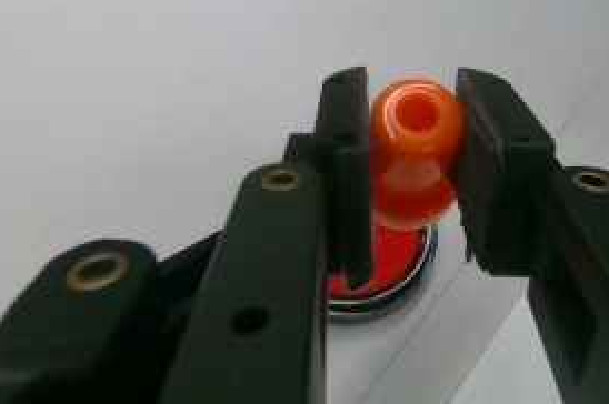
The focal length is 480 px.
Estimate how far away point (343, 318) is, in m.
0.163
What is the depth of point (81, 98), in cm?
22.5
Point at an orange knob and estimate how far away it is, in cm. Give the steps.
Location: (414, 109)
Endpoints: (417, 81), (417, 227)
Apparent span = 227 − 81 = 146 px
Real span ≈ 3.1 cm
Depth = focal length × real span / apparent span = 480 × 3.1 / 146 = 10.2 cm
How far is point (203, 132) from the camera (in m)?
0.219
